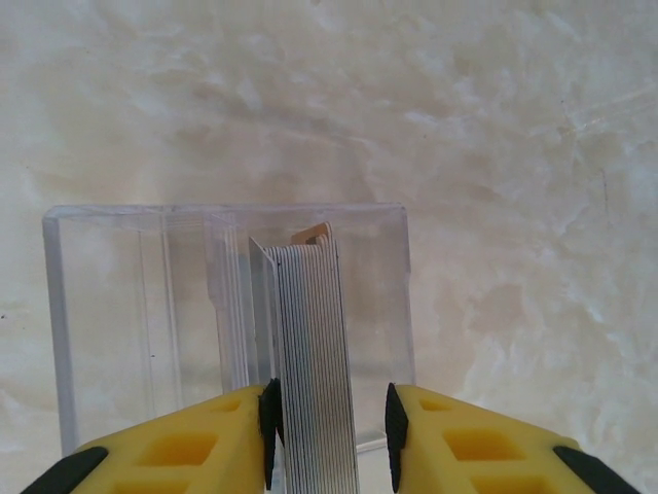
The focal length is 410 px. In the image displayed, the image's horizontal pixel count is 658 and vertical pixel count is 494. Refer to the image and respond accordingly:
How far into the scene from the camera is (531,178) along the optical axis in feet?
0.721

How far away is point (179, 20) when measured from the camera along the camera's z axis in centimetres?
15.6

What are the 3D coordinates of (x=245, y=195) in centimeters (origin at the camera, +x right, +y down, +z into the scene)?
(-3.4, -2.3, 16.3)

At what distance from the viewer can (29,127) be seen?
13.7cm

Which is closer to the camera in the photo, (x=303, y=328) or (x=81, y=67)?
(x=303, y=328)

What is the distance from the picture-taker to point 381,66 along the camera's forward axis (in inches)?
7.40

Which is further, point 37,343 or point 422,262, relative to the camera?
point 422,262

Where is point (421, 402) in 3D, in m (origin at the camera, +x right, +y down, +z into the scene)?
(0.018, 0.030, 0.079)

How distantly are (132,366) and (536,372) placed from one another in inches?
7.76

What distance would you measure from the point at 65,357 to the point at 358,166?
13.5cm

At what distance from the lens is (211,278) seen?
157 mm

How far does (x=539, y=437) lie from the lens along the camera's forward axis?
0.214 ft

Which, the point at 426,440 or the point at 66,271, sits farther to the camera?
the point at 66,271

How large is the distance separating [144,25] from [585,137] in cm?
23.8

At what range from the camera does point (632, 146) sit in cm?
25.2

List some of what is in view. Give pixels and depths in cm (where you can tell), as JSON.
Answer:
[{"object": "clear box", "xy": [135, 309]}, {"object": "credit cards", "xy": [314, 340], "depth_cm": 9.6}]

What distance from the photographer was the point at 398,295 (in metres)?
0.187

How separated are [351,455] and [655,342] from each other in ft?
0.833
